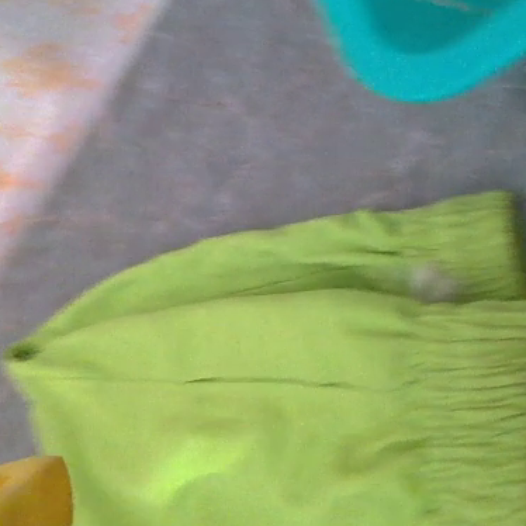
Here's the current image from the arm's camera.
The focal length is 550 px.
Determine the left-right offset of the green shorts at (310,408) from the fingertips.

0.4 cm to the right.

